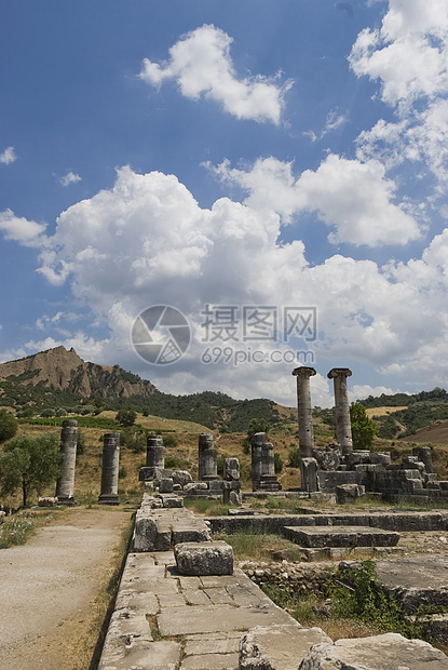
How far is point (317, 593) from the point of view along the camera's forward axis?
6.58 metres

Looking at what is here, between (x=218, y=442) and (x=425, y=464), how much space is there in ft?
104

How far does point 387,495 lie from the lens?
20.3 meters

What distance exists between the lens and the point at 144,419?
67938 millimetres

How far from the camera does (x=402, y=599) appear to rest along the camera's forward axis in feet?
16.6

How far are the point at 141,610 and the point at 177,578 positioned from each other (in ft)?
4.23

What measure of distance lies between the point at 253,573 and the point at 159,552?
1.60 m

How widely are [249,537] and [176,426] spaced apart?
2364 inches

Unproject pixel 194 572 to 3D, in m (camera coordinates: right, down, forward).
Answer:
(-0.37, 3.01, 5.87)

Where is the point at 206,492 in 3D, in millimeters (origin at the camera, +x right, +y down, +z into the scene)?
(-780, 7093, 20859)

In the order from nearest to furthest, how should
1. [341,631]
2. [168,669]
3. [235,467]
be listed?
[168,669], [341,631], [235,467]

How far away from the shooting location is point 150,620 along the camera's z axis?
418cm

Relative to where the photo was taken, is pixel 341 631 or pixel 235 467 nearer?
pixel 341 631

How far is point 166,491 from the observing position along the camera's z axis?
19.7 metres

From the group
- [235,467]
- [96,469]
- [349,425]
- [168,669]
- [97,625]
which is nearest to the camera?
[168,669]

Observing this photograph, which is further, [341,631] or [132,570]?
[132,570]

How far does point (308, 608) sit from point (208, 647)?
8.50 feet

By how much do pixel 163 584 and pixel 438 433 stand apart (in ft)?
192

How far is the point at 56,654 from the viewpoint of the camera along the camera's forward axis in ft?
17.5

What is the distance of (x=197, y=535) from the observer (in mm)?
7336

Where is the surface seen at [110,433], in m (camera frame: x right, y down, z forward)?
(-7.17, 6.25, 29.22)

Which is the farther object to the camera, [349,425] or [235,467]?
[349,425]

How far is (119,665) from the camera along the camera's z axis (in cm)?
321
